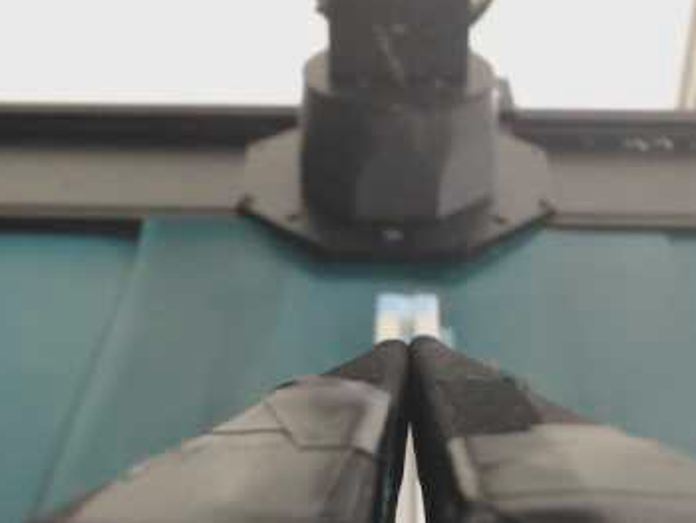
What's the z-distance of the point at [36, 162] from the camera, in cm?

I'd estimate 90.9 cm.

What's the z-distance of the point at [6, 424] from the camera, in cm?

I'd estimate 61.7 cm.

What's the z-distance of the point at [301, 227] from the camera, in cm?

I'd estimate 77.3 cm.

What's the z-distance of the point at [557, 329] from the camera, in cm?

I'd estimate 67.6 cm.

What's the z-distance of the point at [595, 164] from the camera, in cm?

I'd estimate 90.8 cm.

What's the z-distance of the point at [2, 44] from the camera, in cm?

I'd estimate 119.5 cm.

